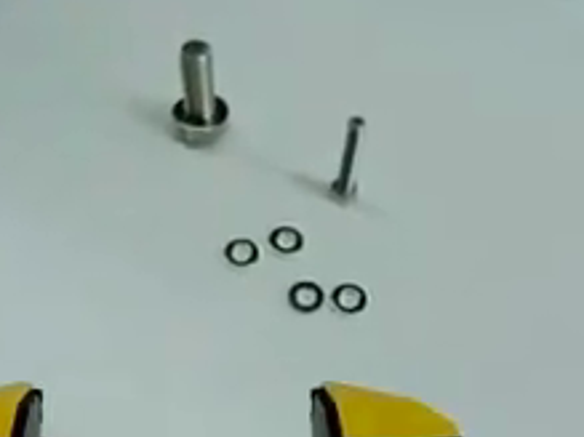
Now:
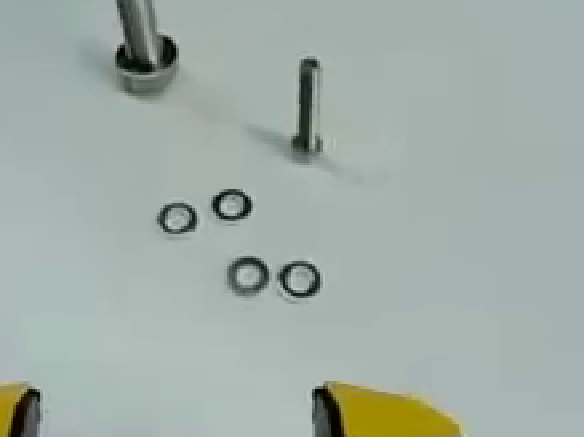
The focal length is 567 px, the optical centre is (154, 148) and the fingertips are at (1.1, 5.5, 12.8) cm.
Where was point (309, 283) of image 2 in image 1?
[357, 301]
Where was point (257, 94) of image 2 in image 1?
[299, 145]
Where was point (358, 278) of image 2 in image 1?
[394, 299]
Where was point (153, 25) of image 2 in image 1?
[210, 85]
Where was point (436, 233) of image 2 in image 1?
[453, 260]
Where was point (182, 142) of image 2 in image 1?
[234, 187]
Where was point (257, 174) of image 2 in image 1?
[304, 214]
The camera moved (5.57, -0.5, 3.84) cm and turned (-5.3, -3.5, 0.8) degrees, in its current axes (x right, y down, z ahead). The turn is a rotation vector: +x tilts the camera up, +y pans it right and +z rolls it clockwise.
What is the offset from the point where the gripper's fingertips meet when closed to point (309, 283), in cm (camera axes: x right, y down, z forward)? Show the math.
Match in image 1: (357, 301)
Lens distortion: too large to triangulate
Depth by eye ≈ 23.6 cm
Right of the camera ≈ 6.7 cm
Down from the camera ≈ 5.9 cm
From the fingertips = (right, down, depth) − fingertips = (6.7, 5.9, 23.6) − (1.1, 5.5, 12.8) = (5.6, 0.4, 10.8) cm
Is that point where the fingertips would close? no
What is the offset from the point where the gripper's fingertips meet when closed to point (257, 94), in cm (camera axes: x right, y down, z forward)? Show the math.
Match in image 1: (299, 145)
Lens distortion: small
Corrected for the turn = (299, 145) rotated by (5.3, 3.5, -0.8) degrees = (337, 90)
Disparity in x = 337 − 257 = 80 px
Pixels from centre = 337 − 154 = 183 px
Depth = (focal length × move right − pixels from centre × move ahead) / disparity = (567 × 5.57 − 183 × 3.84) / 80 = (3158.19 − 702.72) / 80 = 2455.47 / 80 = 30.7 cm
Right of the camera = (x − centre x) × depth / focal length = (257 − 154) × 30.7 / 567 = 5.6 cm
Down from the camera = (y − centre y) × depth / focal length = (94 − 148) × 30.7 / 567 = -2.9 cm
From the fingertips = (right, down, depth) − fingertips = (5.6, -2.9, 30.7) − (1.1, 5.5, 12.8) = (4.5, -8.4, 17.9) cm
Is that point where the fingertips would close? no
